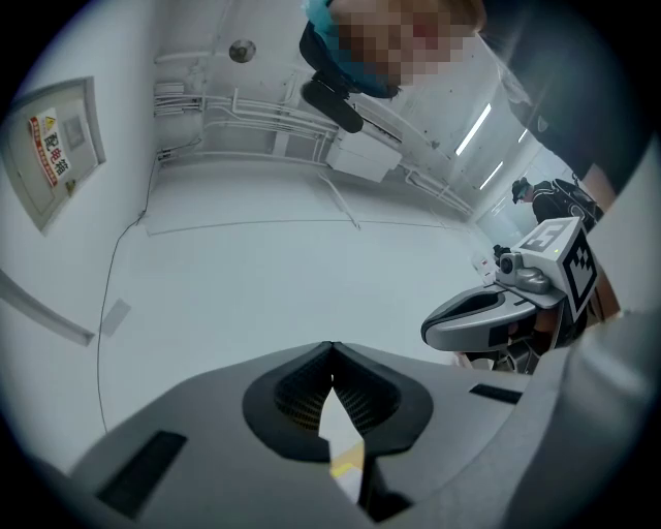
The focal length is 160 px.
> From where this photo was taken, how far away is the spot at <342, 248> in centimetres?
120.0
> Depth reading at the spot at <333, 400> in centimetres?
58.6
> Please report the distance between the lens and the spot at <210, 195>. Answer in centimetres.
102.6
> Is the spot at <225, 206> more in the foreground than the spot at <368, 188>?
yes
